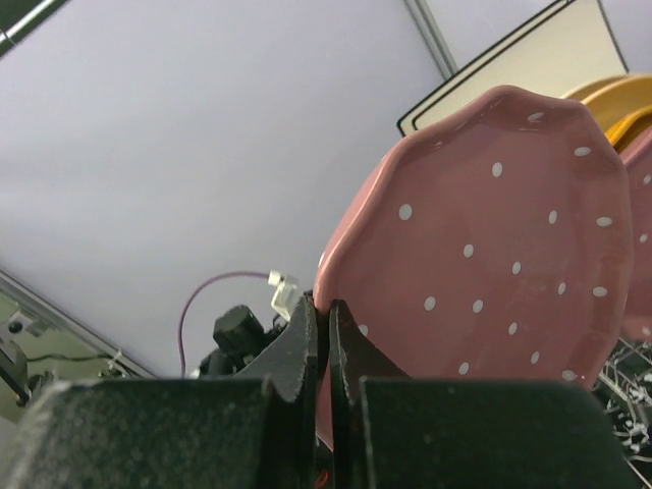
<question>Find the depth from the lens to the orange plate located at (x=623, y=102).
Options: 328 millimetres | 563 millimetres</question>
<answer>328 millimetres</answer>
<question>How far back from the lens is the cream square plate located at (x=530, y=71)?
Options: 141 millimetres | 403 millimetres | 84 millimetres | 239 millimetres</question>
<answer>403 millimetres</answer>
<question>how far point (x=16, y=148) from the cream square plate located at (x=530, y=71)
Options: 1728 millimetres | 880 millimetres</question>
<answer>880 millimetres</answer>
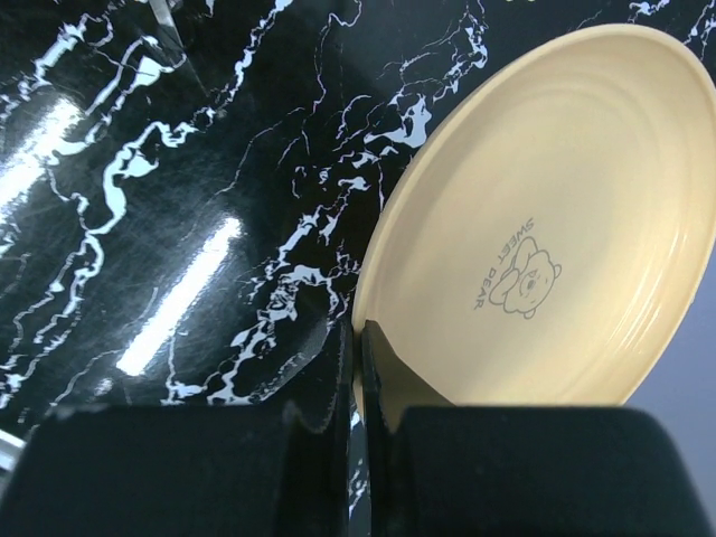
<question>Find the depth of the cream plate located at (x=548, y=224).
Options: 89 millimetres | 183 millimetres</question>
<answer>183 millimetres</answer>
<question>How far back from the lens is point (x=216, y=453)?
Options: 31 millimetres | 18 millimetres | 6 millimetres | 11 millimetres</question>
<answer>31 millimetres</answer>
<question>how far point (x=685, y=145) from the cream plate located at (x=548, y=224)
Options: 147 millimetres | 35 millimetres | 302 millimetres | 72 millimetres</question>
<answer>72 millimetres</answer>
